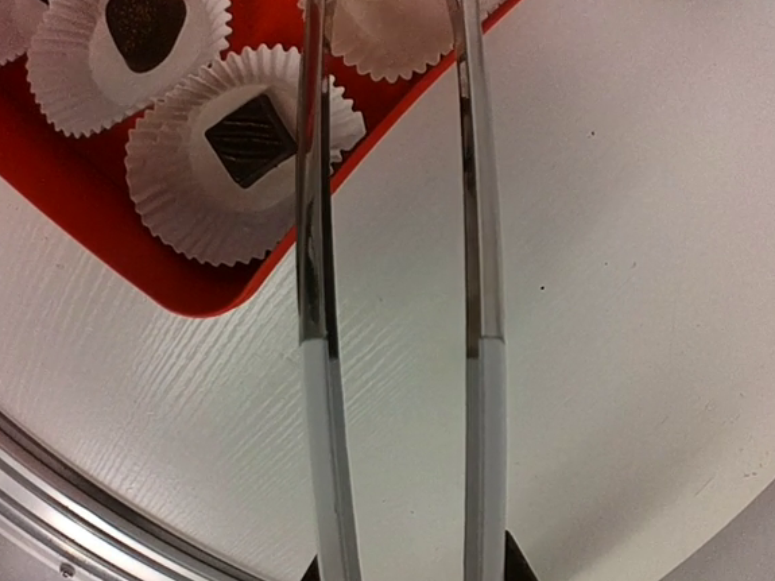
If the round white frilly paper cup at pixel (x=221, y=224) were picked up and set down at the orange plastic box at pixel (x=72, y=178), which way would it have moved across the image: left or right?
left
Does the gripper undershoot the orange plastic box at pixel (x=72, y=178) with its fingertips when it advances 160 mm in its pointing direction?
No
In the camera frame, which vertical direction should the end effector take to avoid the round white frilly paper cup: down or up?
down
